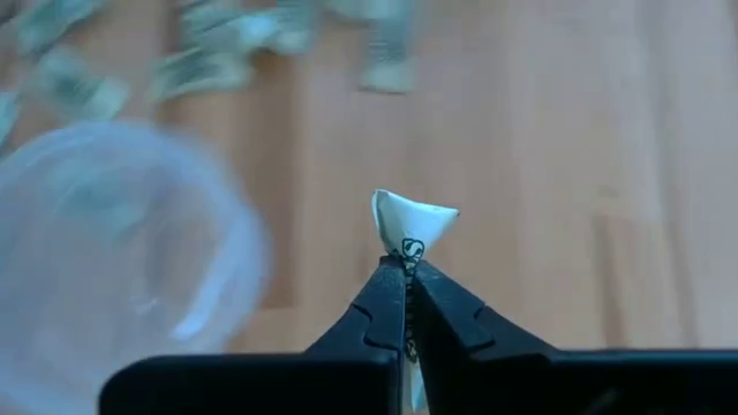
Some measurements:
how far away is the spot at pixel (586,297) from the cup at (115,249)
About 27.3 centimetres
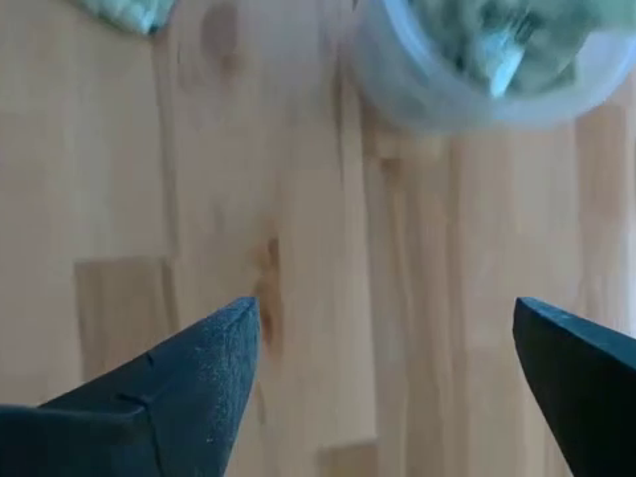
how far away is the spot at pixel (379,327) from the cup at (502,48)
About 13.8 centimetres
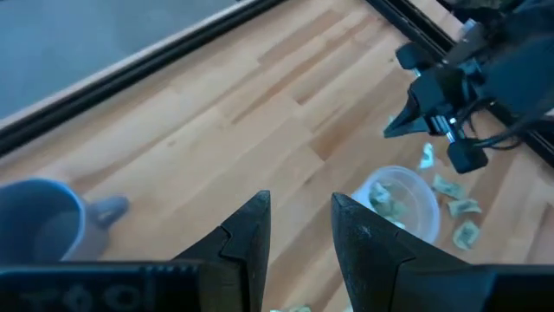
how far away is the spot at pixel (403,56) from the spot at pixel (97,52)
About 157.0 centimetres
